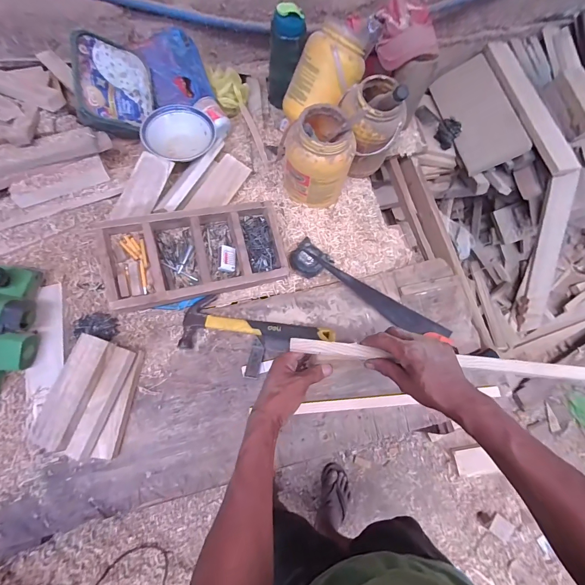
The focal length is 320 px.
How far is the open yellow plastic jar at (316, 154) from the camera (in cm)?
76.0
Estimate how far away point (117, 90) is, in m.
0.720
